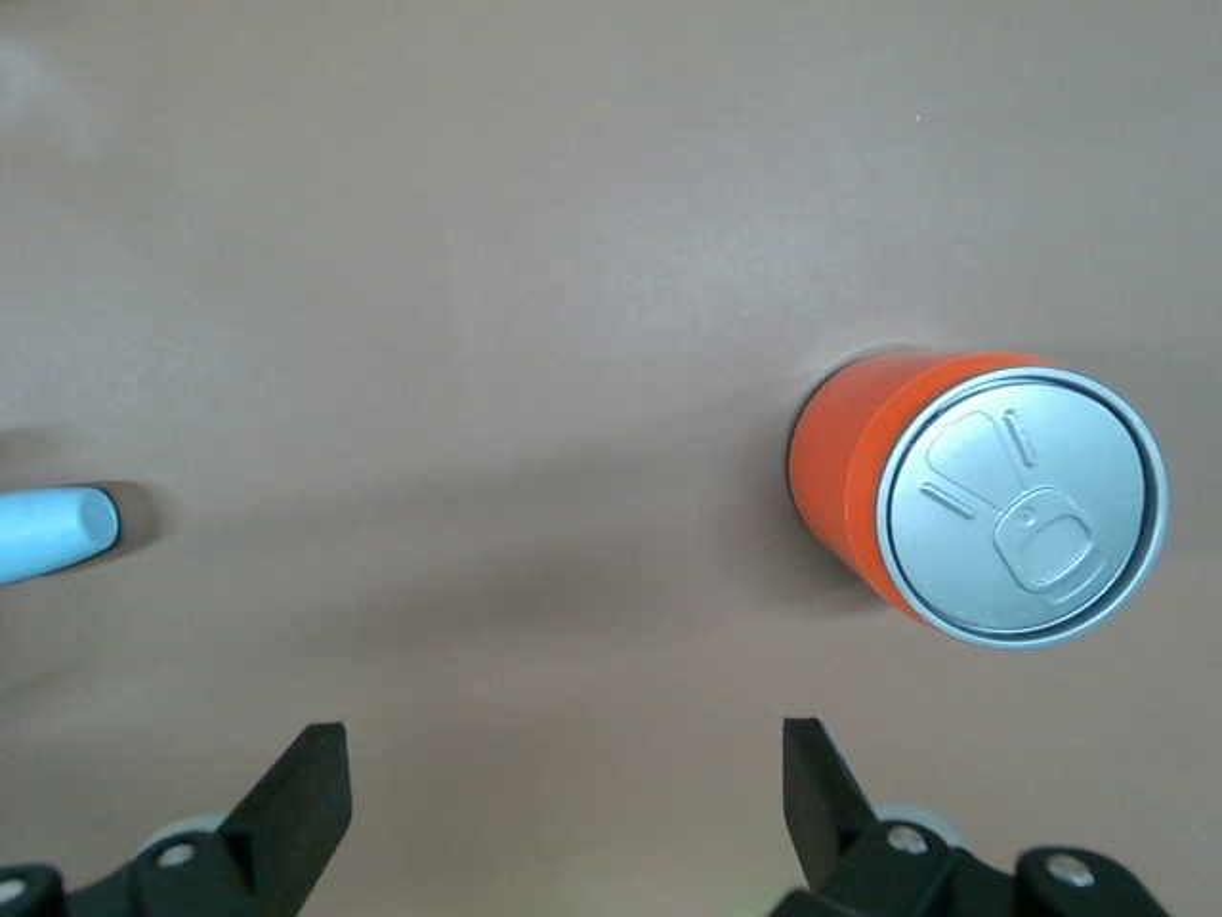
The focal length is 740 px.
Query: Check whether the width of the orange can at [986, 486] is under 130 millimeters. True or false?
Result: False
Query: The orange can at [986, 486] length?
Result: My estimate is 9.7 inches.
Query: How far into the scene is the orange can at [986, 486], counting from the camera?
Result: Its depth is about 16.6 inches.
